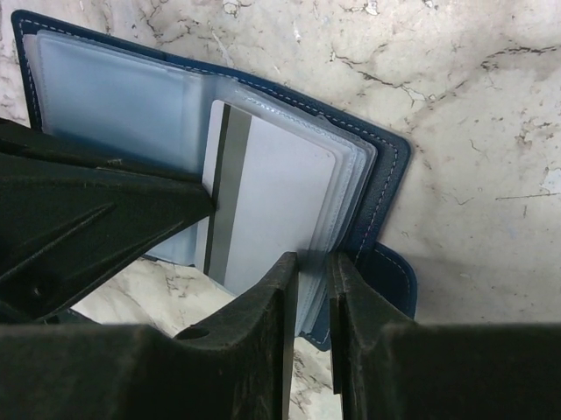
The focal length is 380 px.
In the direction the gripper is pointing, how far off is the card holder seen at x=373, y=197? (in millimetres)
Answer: about 10 millimetres
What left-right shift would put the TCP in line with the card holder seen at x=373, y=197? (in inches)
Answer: right 0.9 inches
